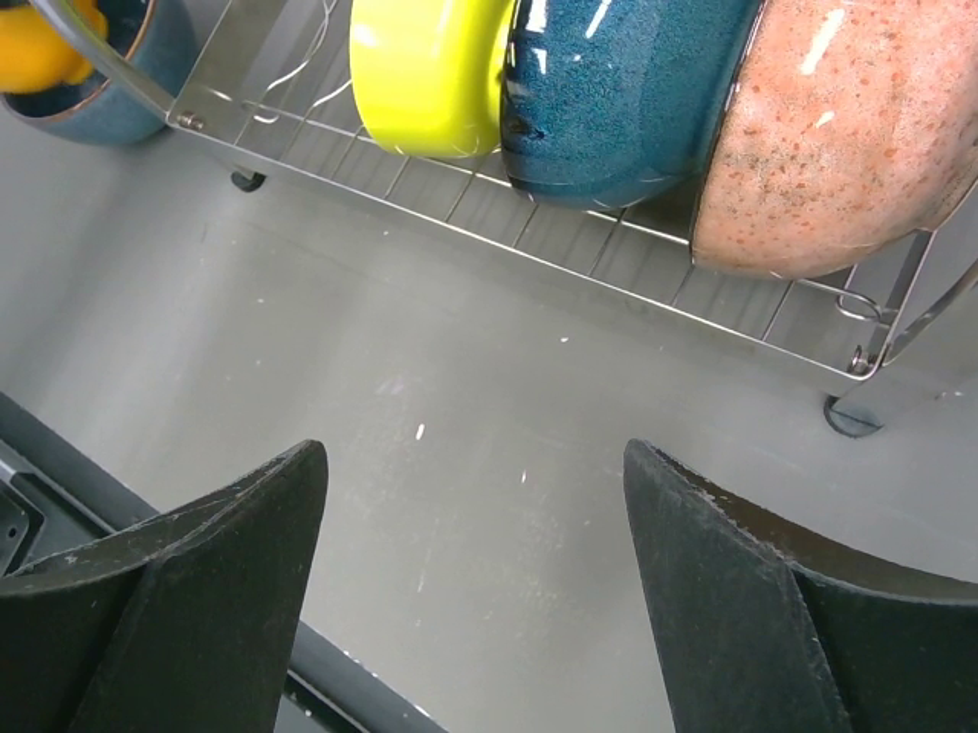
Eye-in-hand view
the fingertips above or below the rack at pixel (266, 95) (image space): below
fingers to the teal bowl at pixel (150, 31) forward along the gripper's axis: 32 centimeters
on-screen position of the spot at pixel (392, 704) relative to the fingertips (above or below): below
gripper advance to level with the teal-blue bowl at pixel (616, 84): 10 centimeters
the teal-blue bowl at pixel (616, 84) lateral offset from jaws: 4 centimeters to the right
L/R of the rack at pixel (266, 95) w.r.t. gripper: left
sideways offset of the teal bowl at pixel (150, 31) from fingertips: 21 centimeters to the left
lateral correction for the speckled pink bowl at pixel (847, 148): right
